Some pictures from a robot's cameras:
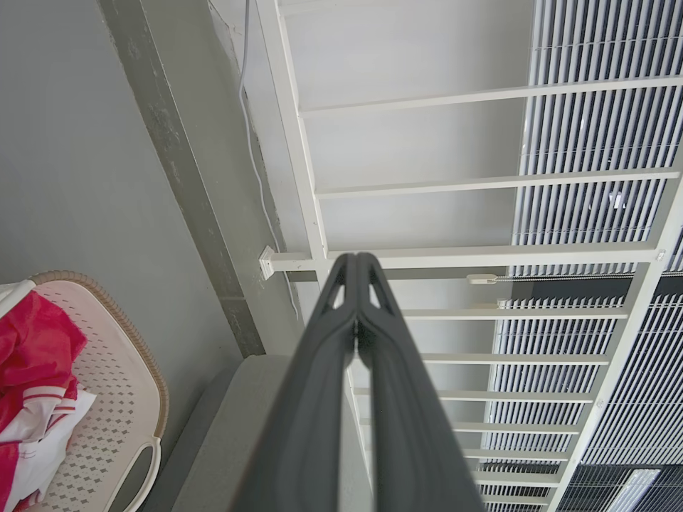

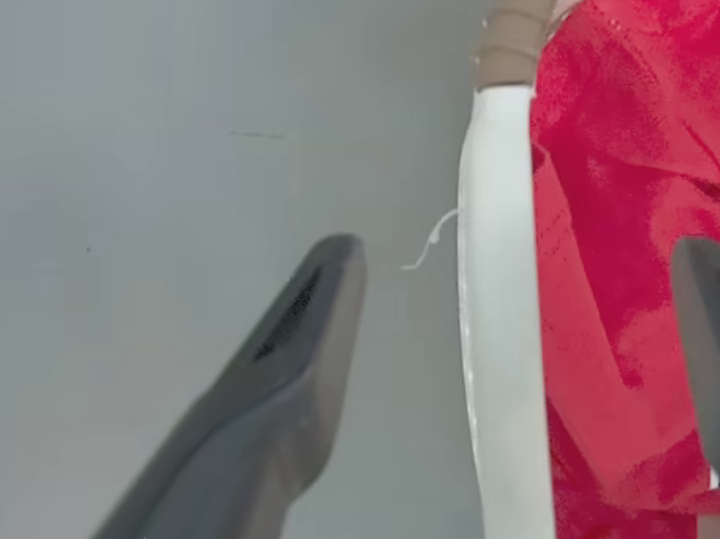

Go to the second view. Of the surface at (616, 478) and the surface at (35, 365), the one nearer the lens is the surface at (616, 478).
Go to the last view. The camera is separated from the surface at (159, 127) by twenty-six centimetres.
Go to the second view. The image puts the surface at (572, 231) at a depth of sixteen centimetres.
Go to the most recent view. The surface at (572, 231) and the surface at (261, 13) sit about fifteen centimetres from each other.
